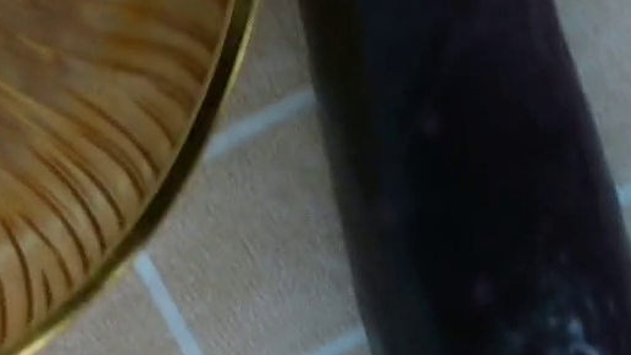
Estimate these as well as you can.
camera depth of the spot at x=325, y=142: 163 mm
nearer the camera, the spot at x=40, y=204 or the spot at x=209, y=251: the spot at x=40, y=204
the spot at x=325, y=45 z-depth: 155 mm
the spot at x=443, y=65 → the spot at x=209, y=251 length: 55 mm
